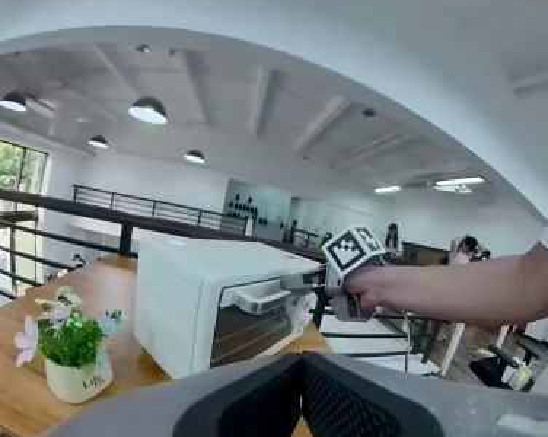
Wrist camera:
The spot at (232, 213) is at a depth of 22 ft.
Of the pair the spot at (298, 73) and the spot at (328, 289), the one farther out is the spot at (298, 73).
From the lens, the spot at (207, 217) is about 22 ft away.
The picture puts the spot at (235, 144) at a depth of 20 ft.
